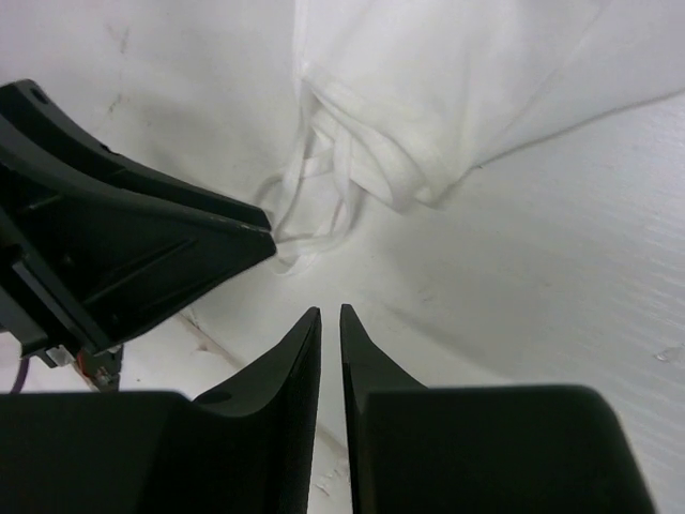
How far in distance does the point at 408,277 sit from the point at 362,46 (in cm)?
9.9

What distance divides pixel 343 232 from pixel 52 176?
0.117m

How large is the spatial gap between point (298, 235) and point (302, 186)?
2.5 cm

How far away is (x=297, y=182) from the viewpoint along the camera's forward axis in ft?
0.712

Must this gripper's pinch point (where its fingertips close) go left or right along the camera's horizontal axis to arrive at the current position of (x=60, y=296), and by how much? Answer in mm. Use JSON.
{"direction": "left", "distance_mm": 101}

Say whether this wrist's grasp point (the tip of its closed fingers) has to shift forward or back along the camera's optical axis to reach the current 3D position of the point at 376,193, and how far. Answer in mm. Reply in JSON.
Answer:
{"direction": "forward", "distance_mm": 30}

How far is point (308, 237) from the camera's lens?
0.709ft

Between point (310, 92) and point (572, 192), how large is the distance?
12.2 cm

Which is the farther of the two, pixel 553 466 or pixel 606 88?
pixel 606 88

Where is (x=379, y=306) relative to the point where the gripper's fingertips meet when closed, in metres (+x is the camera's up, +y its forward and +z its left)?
(-0.002, 0.046, -0.021)

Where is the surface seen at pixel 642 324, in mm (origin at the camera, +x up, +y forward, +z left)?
(-21, 137, -98)

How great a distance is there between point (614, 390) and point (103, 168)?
0.216m

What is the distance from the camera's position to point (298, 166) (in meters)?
0.216

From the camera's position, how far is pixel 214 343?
27.0 cm

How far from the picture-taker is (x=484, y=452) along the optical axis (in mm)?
31

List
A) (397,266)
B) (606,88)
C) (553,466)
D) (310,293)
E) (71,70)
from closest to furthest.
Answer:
(553,466), (606,88), (397,266), (310,293), (71,70)

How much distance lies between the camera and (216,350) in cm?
26.7

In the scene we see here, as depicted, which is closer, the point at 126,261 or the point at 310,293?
the point at 126,261

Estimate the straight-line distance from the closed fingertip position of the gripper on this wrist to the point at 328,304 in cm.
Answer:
6.4

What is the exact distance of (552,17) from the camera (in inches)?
5.61

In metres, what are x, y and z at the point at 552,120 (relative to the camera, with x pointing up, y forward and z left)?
(0.049, 0.146, -0.073)

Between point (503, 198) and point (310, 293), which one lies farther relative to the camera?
point (310, 293)

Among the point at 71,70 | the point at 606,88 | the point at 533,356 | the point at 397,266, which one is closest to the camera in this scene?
the point at 606,88

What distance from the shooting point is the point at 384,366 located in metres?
0.091

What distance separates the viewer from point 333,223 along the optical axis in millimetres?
206

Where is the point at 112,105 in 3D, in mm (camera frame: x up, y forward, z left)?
(117, 315, 175)

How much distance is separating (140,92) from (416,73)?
0.218m
